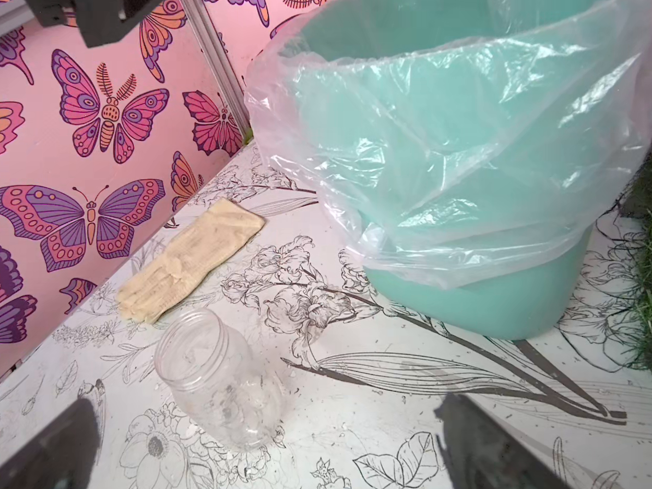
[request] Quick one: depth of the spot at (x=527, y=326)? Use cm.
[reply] 32.6cm
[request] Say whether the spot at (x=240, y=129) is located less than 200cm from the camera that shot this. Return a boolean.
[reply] true
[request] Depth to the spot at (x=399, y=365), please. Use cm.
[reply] 35.9cm
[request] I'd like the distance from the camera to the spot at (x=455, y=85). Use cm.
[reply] 17.8cm
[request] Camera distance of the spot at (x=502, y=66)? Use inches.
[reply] 6.6in
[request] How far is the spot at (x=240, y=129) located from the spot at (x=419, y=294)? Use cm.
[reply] 64.3cm
